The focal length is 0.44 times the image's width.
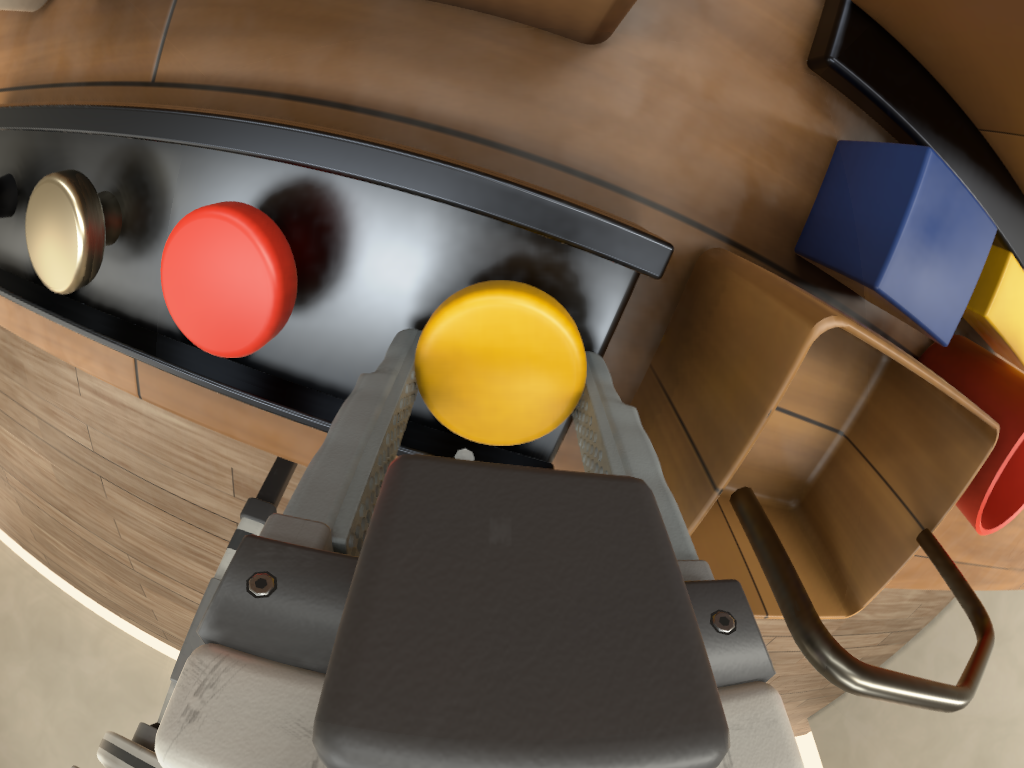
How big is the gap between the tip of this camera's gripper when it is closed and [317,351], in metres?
0.075

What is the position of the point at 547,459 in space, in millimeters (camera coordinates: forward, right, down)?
(196, 15, 33)

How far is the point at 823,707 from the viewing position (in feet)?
7.852

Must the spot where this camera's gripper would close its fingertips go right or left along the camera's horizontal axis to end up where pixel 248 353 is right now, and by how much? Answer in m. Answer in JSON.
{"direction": "left", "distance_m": 0.085}

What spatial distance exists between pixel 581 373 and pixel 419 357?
0.049 meters

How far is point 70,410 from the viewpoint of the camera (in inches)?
46.89

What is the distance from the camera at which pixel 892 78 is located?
11.2 cm

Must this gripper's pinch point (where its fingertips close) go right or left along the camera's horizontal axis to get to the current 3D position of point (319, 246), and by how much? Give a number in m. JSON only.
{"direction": "left", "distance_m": 0.067}

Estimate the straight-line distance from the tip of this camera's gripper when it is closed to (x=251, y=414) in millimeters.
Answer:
149

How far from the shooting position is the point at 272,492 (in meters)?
0.689

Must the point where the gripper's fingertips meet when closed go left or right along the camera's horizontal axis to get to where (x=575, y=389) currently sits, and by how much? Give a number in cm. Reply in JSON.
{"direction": "right", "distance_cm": 2.4}

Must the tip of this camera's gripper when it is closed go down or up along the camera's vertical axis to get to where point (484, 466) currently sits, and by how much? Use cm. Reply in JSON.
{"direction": "down", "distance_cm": 1.8}

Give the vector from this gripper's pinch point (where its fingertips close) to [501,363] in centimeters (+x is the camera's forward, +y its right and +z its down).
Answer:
(-3.3, 0.2, 0.3)

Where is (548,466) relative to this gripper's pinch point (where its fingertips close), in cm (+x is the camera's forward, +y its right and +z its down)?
(2.3, 2.0, 4.4)

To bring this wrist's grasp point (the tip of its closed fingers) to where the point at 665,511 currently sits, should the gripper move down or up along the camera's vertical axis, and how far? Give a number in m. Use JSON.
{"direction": "down", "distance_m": 0.037}

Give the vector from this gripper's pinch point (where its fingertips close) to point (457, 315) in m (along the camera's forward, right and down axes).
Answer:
(-0.040, -0.011, -0.011)

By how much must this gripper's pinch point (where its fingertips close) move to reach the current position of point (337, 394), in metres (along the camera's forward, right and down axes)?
(0.015, -0.069, 0.013)

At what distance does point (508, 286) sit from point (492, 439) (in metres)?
0.050

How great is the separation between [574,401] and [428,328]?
0.050 meters

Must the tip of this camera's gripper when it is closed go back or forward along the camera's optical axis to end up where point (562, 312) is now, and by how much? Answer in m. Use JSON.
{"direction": "back", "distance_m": 0.037}
